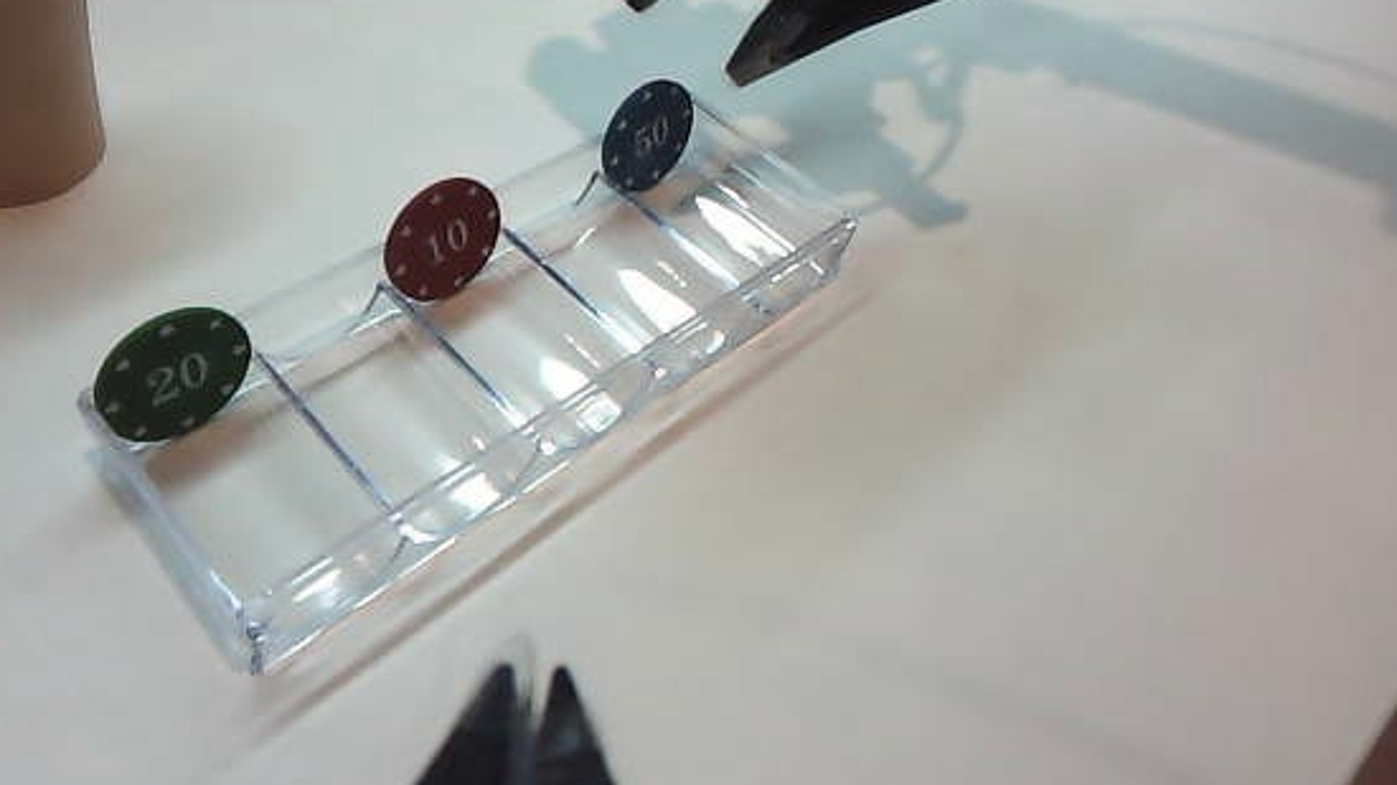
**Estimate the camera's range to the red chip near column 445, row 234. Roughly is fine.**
It's about 316 mm away.

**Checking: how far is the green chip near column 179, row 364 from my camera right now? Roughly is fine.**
That's 274 mm.

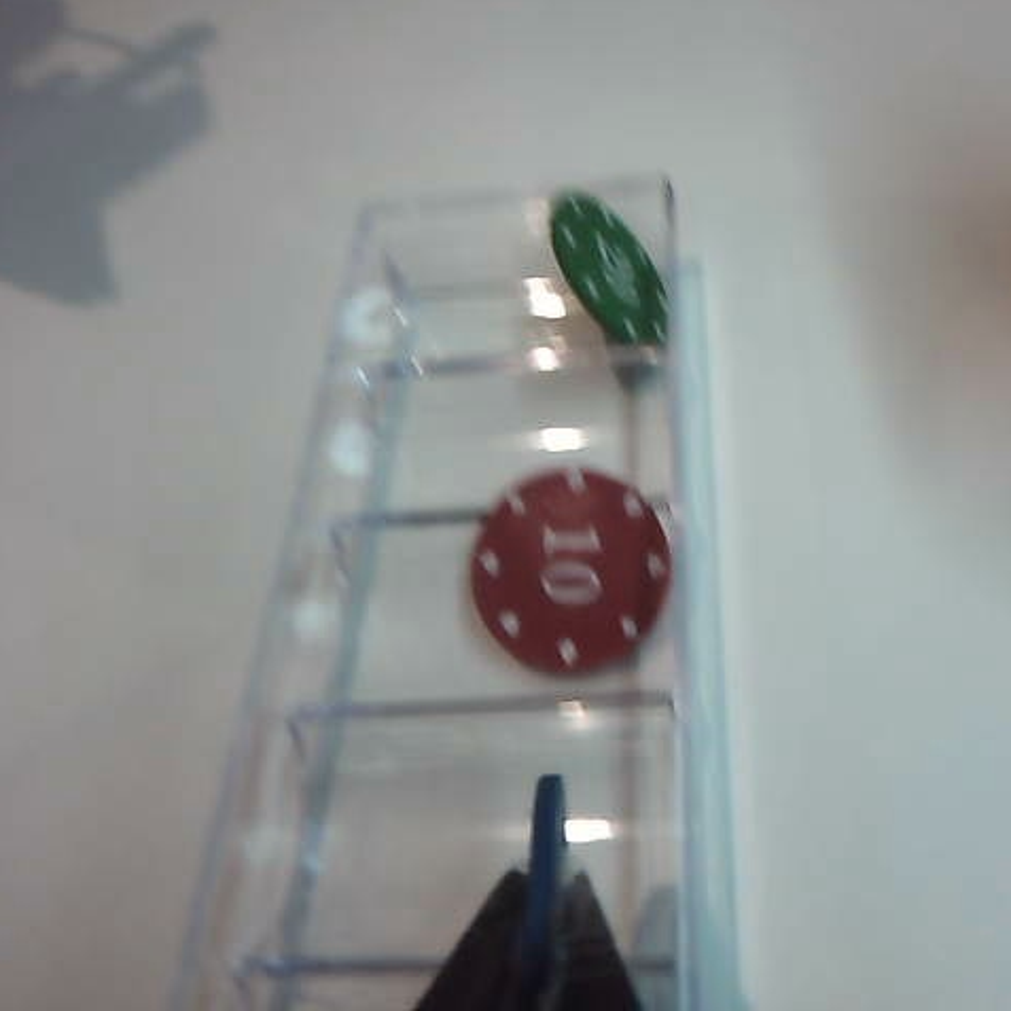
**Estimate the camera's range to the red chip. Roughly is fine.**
It's about 193 mm away.

